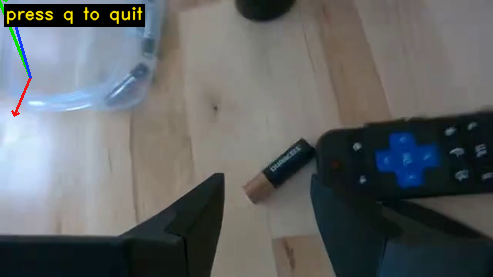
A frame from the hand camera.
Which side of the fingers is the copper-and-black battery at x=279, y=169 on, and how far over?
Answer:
It comes to 7 mm right.
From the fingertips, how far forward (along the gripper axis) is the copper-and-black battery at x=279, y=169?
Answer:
Close to 26 mm.
